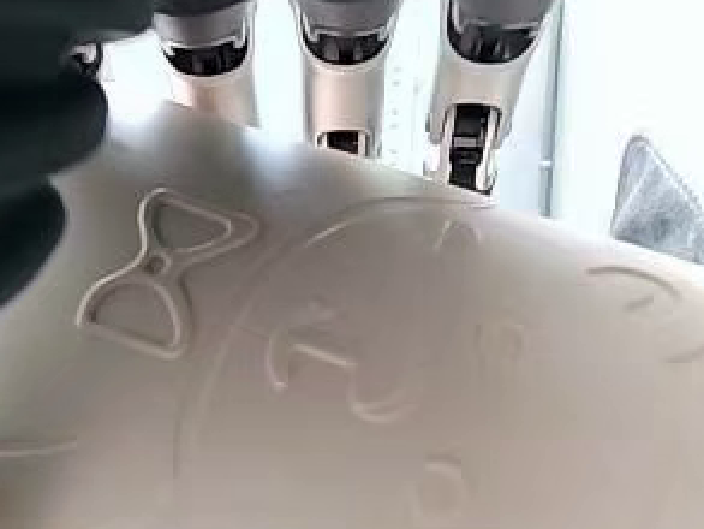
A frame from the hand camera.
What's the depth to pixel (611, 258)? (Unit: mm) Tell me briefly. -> In camera coordinates, pixel (611, 258) has a depth of 114 mm.
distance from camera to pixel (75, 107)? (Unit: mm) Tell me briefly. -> From where the picture was taken, pixel (75, 107) is about 60 mm away.
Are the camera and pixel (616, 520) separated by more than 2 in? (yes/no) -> Yes
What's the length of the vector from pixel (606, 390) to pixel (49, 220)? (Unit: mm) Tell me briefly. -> Going straight from pixel (606, 390) to pixel (49, 220) covers 74 mm.
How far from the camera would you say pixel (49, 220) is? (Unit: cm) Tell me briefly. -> The camera is separated from pixel (49, 220) by 6.6 cm.
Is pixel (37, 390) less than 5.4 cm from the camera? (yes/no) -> No
